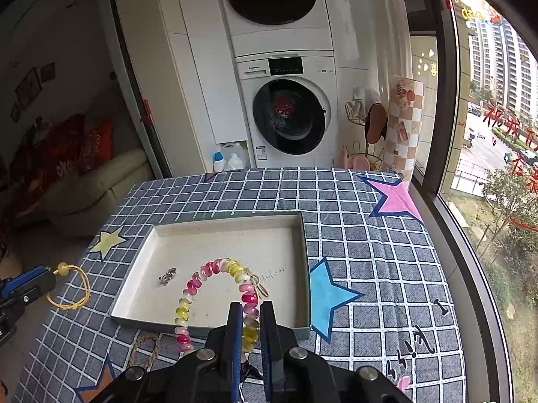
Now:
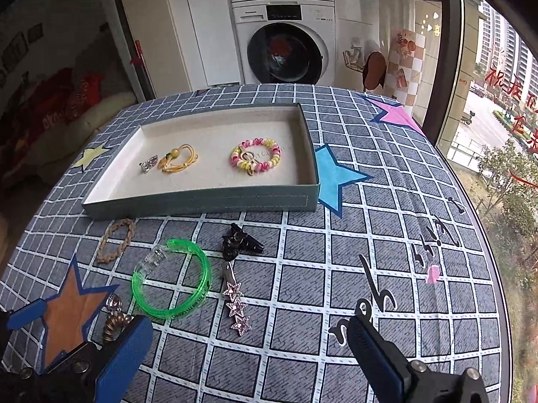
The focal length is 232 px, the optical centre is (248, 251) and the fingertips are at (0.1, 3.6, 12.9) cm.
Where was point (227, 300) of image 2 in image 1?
out of view
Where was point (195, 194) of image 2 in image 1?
[209, 329]
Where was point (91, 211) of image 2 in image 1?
[119, 321]
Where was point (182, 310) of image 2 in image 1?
out of view
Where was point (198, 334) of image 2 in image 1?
out of view
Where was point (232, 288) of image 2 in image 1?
out of view
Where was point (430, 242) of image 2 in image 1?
[406, 355]
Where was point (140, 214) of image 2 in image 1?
[164, 332]
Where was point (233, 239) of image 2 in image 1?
[241, 369]
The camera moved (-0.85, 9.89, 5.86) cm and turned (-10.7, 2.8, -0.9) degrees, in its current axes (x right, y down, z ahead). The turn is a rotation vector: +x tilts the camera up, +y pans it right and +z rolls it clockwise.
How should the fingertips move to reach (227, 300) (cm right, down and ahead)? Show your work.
In image 1: out of view, so can't triangulate
Estimated depth ≈ 18.9 cm
Right of the camera = (x − centre x) × depth / focal length = (227 − 248) × 18.9 / 232 = -1.7 cm
Down from the camera = (y − centre y) × depth / focal length = (300 − 251) × 18.9 / 232 = 4.0 cm
From the fingertips = (right, down, depth) − fingertips = (-1.7, 4.0, 18.9) − (0.1, 3.6, 12.9) = (-1.8, 0.4, 6.0) cm
Would closing now pinch that exact spot? no
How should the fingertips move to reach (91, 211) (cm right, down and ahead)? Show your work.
In image 1: (119, 321)
Lens distortion: too large to triangulate
Estimated depth ≈ 24.8 cm
Right of the camera ≈ -20.6 cm
Down from the camera ≈ -5.3 cm
From the fingertips = (right, down, depth) − fingertips = (-20.6, -5.3, 24.8) − (0.1, 3.6, 12.9) = (-20.7, -8.9, 11.9) cm
Would closing now pinch that exact spot? no
